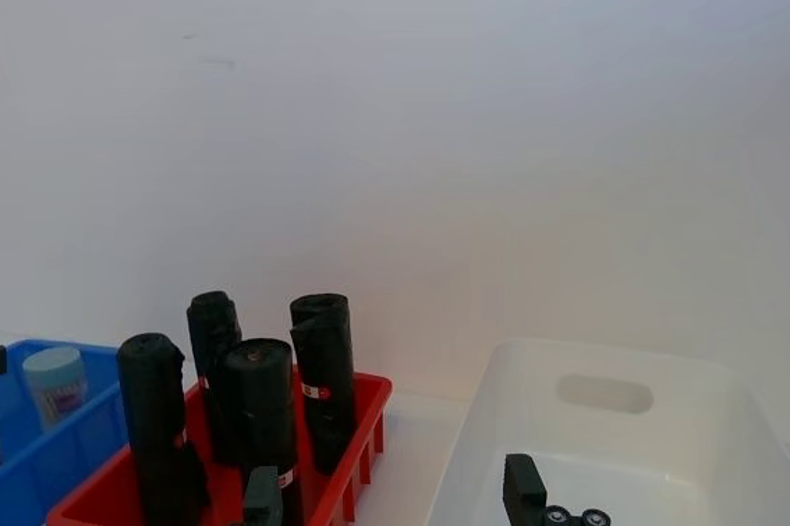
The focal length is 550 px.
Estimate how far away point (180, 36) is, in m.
0.55
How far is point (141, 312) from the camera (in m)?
0.69
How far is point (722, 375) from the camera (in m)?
0.43
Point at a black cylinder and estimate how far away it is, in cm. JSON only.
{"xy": [321, 316], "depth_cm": 42.8}
